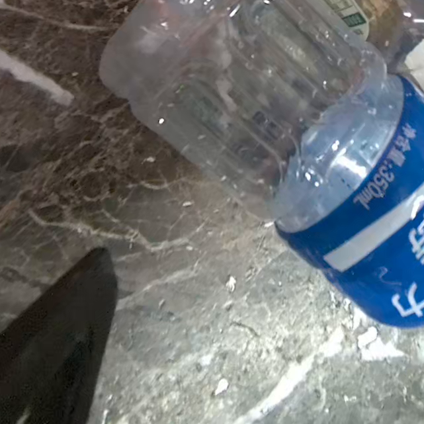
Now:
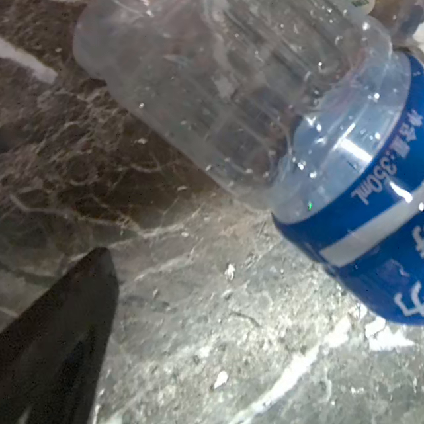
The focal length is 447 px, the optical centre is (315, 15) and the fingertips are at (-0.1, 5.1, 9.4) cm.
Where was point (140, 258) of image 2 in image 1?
[147, 270]
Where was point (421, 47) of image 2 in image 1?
[411, 73]
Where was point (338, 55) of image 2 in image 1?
[340, 75]
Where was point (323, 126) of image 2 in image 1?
[327, 138]
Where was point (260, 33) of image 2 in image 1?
[270, 56]
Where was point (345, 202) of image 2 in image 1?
[348, 207]
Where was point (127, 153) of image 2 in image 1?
[137, 170]
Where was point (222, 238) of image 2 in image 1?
[224, 252]
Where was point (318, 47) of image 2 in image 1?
[322, 68]
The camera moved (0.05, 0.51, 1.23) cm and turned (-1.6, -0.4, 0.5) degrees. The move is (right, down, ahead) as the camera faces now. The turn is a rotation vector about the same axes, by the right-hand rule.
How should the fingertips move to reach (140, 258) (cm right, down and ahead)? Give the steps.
In image 1: (147, 270)
Lens distortion: small
Corrected for the turn = (147, 270) rotated by (1.6, 0.4, -0.5) degrees = (155, 254)
Disparity in x = 155 − 140 = 15 px
Pixels from centre = 155 − 315 = -160 px
Depth = (focal length × move right − pixels from centre × move ahead) ÷ disparity = (447 × 0.05 − (-160) × 1.23) ÷ 15 = (22.35 − (-196.8)) ÷ 15 = 219.15 ÷ 15 = 14.6 cm
Right of the camera ≈ -5.7 cm
Down from the camera ≈ 7.4 cm
Offset = (right, down, depth) − fingertips = (-5.7, 7.4, 14.6) − (-0.1, 5.1, 9.4) = (-5.6, 2.3, 5.2) cm
Between the fingers? no
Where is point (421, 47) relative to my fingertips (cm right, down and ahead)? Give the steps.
In image 1: (411, 73)
Lens distortion: small, but non-square pixels can throw off triangulation
Depth ≈ 15.3 cm
Right of the camera = (x − centre x) × depth ÷ focal length = (421 − 315) × 15.3 ÷ 447 = 3.6 cm
Down from the camera = (y − centre y) × depth ÷ focal length = (47 − 15) × 15.3 ÷ 447 = 1.1 cm
Offset = (right, down, depth) − fingertips = (3.6, 1.1, 15.3) − (-0.1, 5.1, 9.4) = (3.7, -4.0, 5.9) cm
Between the fingers? no
